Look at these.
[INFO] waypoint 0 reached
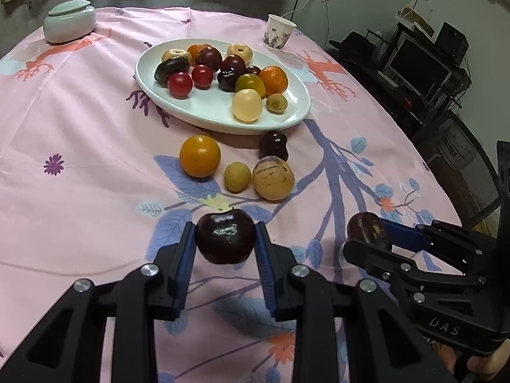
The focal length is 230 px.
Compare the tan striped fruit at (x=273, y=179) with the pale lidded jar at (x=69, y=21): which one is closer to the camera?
the tan striped fruit
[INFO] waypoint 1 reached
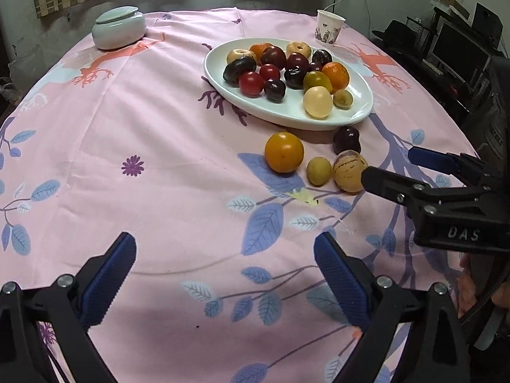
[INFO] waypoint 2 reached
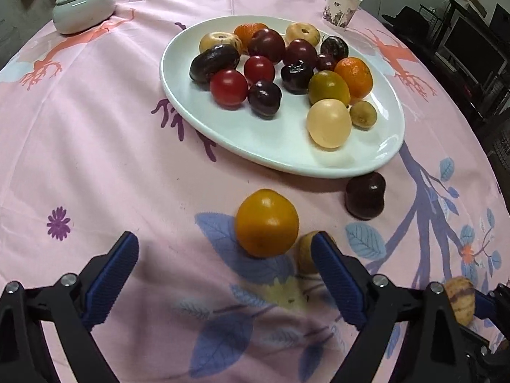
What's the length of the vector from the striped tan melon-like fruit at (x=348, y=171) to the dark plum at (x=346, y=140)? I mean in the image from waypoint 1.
0.052 metres
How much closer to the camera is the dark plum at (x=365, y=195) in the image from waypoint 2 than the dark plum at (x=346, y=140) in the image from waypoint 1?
0.084 metres
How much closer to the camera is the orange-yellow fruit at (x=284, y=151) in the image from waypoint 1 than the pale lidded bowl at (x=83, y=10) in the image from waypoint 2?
0.078 metres
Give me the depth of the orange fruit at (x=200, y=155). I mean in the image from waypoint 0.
0.199 metres
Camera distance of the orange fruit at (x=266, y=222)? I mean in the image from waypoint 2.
0.119 metres
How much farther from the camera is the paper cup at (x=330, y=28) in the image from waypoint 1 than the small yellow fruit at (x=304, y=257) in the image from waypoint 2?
0.287 metres
